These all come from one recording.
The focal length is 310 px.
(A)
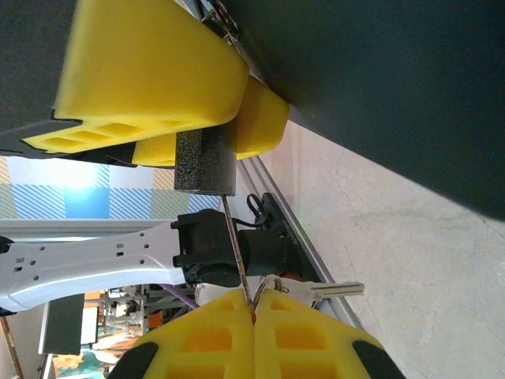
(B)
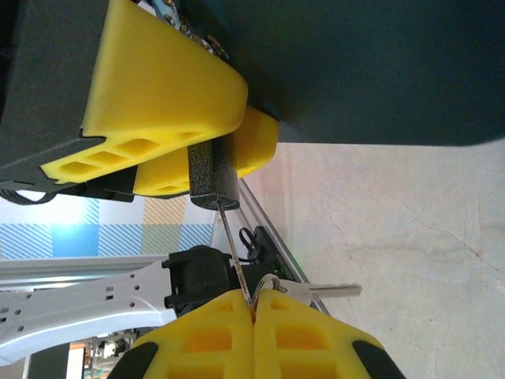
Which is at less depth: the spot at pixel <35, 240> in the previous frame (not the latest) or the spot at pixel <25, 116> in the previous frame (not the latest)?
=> the spot at pixel <25, 116> in the previous frame (not the latest)
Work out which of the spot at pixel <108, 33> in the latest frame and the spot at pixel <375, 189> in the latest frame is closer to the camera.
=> the spot at pixel <108, 33> in the latest frame
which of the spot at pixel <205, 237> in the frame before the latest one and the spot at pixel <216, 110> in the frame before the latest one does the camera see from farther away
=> the spot at pixel <205, 237> in the frame before the latest one
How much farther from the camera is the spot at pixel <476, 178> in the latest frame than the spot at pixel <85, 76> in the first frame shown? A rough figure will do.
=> 5 inches
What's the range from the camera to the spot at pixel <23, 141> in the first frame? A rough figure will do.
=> 3 inches
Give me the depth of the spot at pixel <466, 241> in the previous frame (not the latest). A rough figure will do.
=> 8 inches
